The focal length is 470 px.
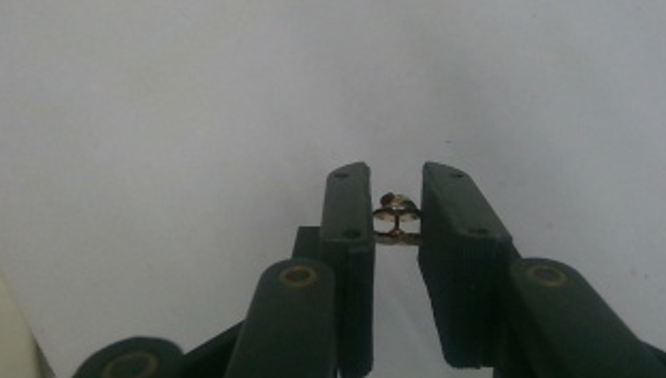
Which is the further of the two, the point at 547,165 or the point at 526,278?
the point at 547,165

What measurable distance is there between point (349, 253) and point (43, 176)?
0.109 metres

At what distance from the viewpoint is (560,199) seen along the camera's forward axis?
0.471 feet

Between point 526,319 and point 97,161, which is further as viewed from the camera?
point 97,161

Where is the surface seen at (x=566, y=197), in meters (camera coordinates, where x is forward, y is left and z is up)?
(0.144, -0.074, -0.003)

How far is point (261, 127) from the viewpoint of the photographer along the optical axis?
5.54 inches

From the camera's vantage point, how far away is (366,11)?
0.145m

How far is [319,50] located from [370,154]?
36 millimetres

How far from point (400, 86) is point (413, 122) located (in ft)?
0.040

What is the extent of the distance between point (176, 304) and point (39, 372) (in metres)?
0.045

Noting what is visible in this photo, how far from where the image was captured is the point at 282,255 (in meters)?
0.139

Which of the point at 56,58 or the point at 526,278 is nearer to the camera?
the point at 526,278

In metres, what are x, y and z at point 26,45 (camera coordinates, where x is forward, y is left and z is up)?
(0.139, 0.092, 0.043)

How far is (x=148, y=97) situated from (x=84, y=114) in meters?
0.019

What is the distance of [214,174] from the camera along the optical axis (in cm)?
13.9

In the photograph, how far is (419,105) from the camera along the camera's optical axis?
14.4 cm

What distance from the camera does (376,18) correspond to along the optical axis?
145 millimetres

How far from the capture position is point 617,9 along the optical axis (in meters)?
0.149

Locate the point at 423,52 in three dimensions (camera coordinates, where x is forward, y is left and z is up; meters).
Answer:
(0.145, -0.029, 0.043)

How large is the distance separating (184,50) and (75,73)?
33mm

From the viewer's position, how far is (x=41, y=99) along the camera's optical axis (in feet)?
0.453
